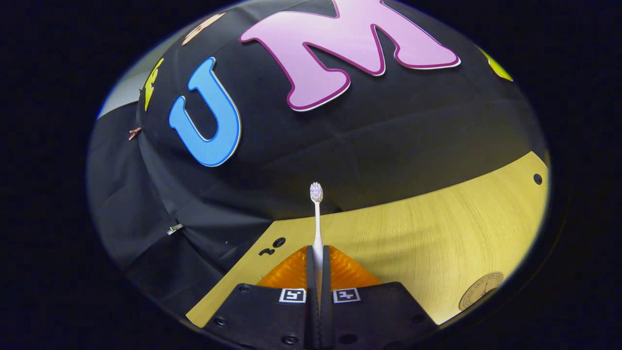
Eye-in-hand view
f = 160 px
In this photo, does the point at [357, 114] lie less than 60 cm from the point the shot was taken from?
yes
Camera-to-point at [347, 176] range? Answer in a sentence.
It's roughly 34.5 cm from the lens.
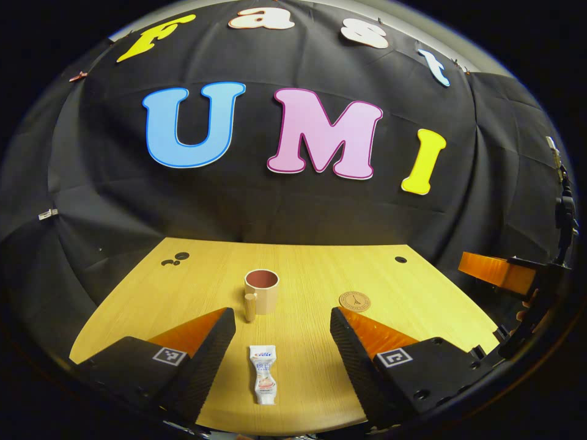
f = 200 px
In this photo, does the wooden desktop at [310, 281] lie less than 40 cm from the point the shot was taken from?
no
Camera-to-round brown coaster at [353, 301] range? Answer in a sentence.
It's roughly 47.2 cm from the lens.
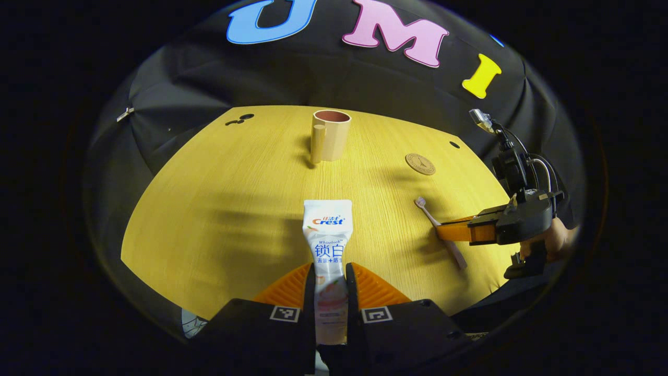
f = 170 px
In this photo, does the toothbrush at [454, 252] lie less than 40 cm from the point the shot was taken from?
yes
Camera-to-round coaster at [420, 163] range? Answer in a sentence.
It's roughly 40.4 cm from the lens.
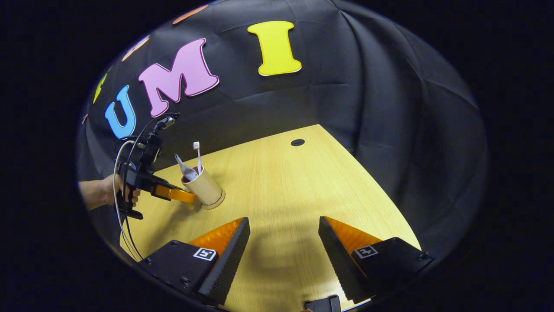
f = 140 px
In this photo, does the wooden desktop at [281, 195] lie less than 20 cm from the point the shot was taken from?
no
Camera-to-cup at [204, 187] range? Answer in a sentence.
It's roughly 31.4 cm from the lens.
